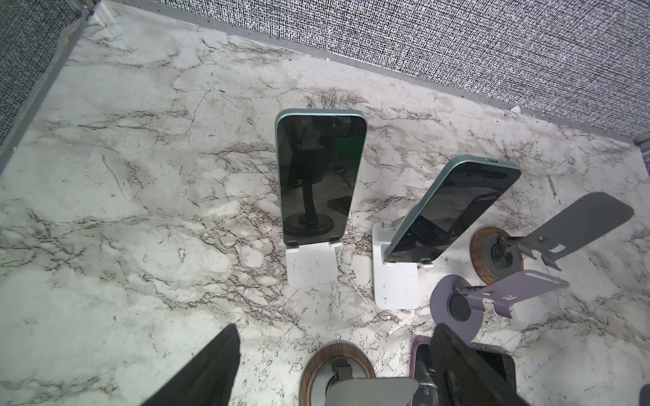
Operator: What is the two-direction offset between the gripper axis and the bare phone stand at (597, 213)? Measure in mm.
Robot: Right by 294 mm, down by 31 mm.
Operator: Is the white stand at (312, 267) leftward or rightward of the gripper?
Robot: Left.
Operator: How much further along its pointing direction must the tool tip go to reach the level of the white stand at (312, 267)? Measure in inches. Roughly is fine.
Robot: Approx. 7 in.
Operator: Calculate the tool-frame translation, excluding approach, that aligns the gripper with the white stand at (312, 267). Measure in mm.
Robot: Left by 25 mm, down by 111 mm.
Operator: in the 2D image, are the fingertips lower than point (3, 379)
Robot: No.
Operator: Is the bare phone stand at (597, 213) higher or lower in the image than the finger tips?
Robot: Higher.
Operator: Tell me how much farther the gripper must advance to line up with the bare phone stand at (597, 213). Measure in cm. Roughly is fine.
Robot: Approx. 16 cm.
